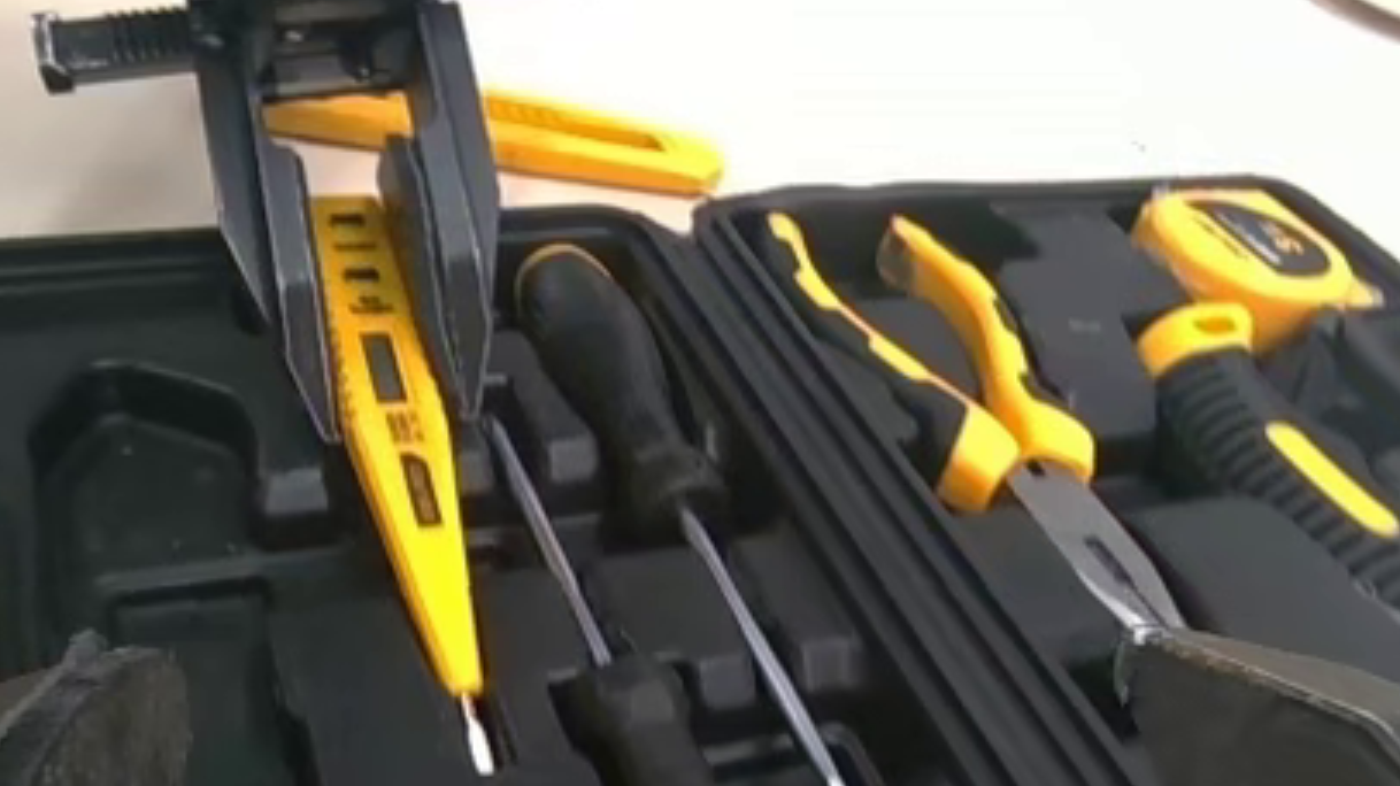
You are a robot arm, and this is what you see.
[request] Can you measure the yellow tester seen at column 401, row 446 to the screwdriver seen at column 591, row 339? Answer in a sentence.
[reply] The distance from the yellow tester seen at column 401, row 446 to the screwdriver seen at column 591, row 339 is 5 centimeters.
